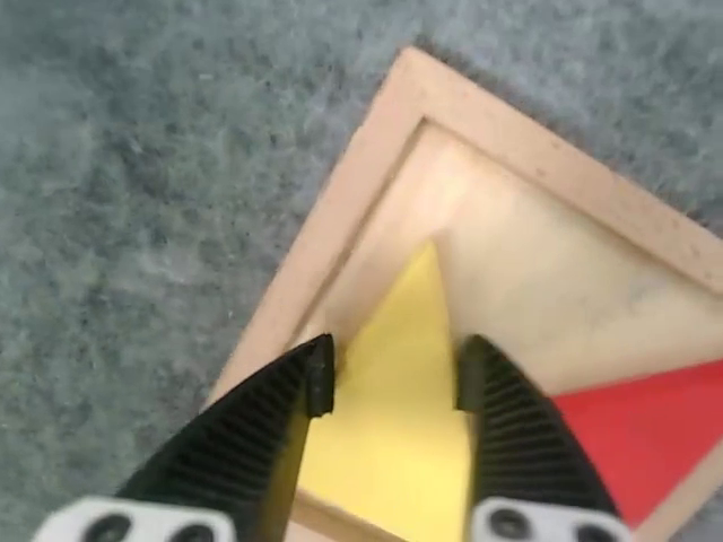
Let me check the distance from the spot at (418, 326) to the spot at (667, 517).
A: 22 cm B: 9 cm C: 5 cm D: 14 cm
B

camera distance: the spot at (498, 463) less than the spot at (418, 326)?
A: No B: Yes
B

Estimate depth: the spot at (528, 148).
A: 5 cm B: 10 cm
B

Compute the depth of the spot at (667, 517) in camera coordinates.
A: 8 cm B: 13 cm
B

